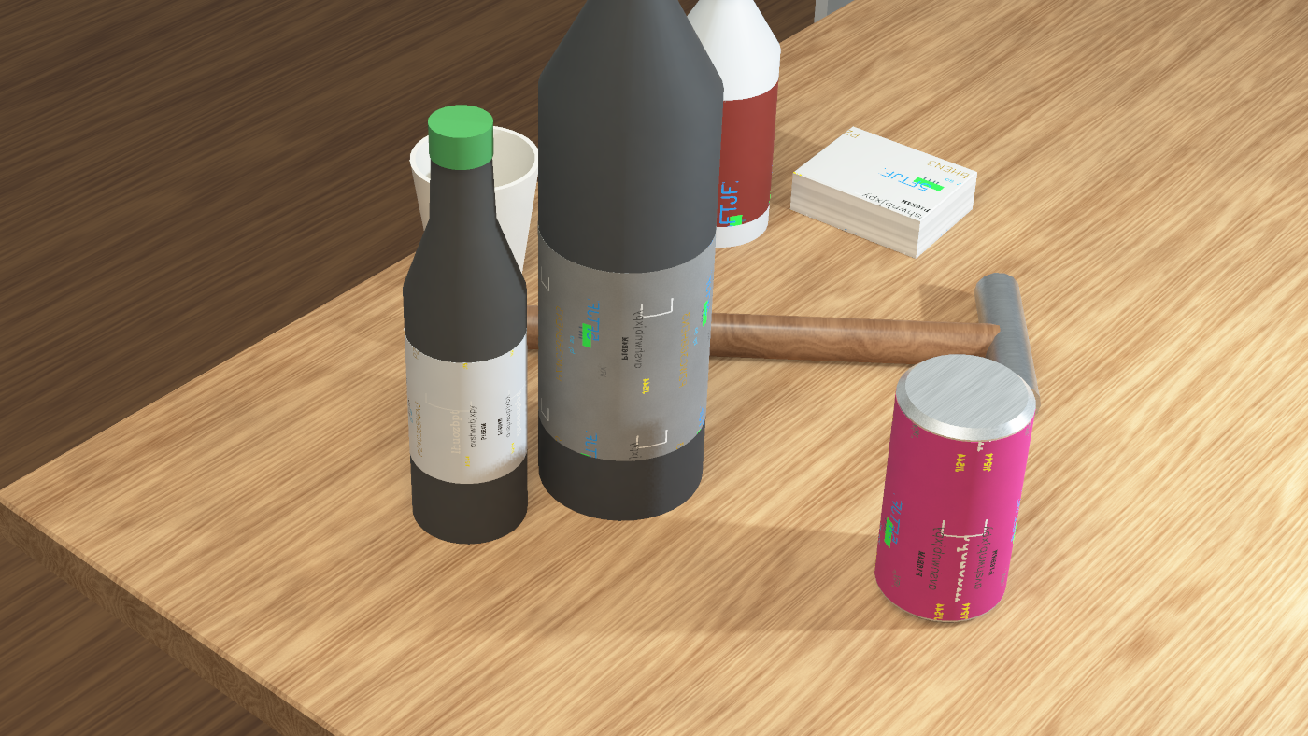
Work out how far the surface at x=123, y=54 is from the camera's viewpoint.
285.8 centimetres
The can seen at x=953, y=487: less than 70 centimetres from camera?
no
How far does the bottle seen at x=465, y=346 lie from the point of view of this shot?
106.2 centimetres
